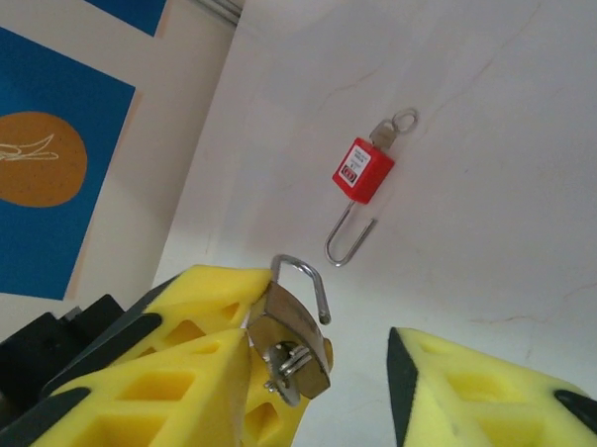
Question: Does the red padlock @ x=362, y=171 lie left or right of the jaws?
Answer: right

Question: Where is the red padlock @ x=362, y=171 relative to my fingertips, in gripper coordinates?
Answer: right: 3.6 cm, down: 4.4 cm, forward: 23.4 cm

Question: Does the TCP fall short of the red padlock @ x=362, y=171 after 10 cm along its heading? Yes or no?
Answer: yes

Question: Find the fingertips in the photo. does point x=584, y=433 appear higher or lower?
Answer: lower

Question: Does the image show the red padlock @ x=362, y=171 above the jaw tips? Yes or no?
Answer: yes

